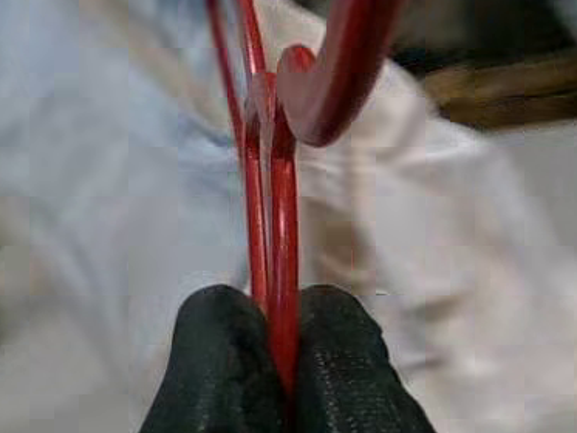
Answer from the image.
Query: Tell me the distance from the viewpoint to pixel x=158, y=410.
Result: 6.4 centimetres
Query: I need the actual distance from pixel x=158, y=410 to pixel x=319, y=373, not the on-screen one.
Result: 1.8 centimetres
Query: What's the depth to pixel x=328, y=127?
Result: 6.5 centimetres
